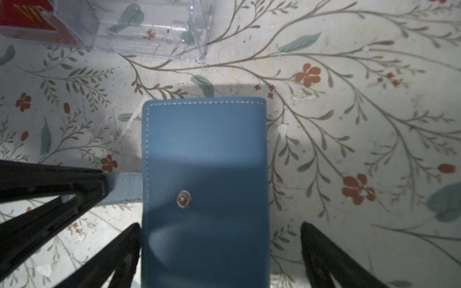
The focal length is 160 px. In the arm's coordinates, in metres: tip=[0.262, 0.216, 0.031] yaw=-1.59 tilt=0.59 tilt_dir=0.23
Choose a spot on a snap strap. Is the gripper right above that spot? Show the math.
Snap strap: pixel (125, 186)
Going straight down, the gripper lands at: (220, 232)
Offset right in the image ≈ -0.066 m
Offset up in the image ≈ 0.022 m
Image right, in the arm's axes = (cos(yaw), sin(yaw)) = (cos(-1.59), sin(-1.59)) = (-0.019, -1.000)
Image up, in the arm's axes = (-sin(yaw), cos(yaw)) = (1.000, -0.019)
Move = offset right × image right + offset up × image up = -0.066 × (-0.019, -1.000) + 0.022 × (1.000, -0.019) = (0.023, 0.066) m
New position = tip + move = (0.262, 0.216) + (0.023, 0.066) = (0.285, 0.282) m
Length of the move = √(0.023² + 0.066²) = 0.070 m
Lined up (within 0.02 m)? 0.070 ≥ 0.02, so no
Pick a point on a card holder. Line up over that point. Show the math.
Card holder: pixel (204, 149)
Going straight down, the gripper lands at: (220, 232)
Offset right in the image ≈ -0.007 m
Offset up in the image ≈ 0.045 m
Image right, in the arm's axes = (cos(yaw), sin(yaw)) = (cos(-1.59), sin(-1.59)) = (-0.019, -1.000)
Image up, in the arm's axes = (-sin(yaw), cos(yaw)) = (1.000, -0.019)
Move = offset right × image right + offset up × image up = -0.007 × (-0.019, -1.000) + 0.045 × (1.000, -0.019) = (0.045, 0.006) m
New position = tip + move = (0.262, 0.216) + (0.045, 0.006) = (0.307, 0.222) m
Length of the move = √(0.045² + 0.006²) = 0.045 m
Lined up before moving (within 0.02 m)? 0.045 ≥ 0.02, so no
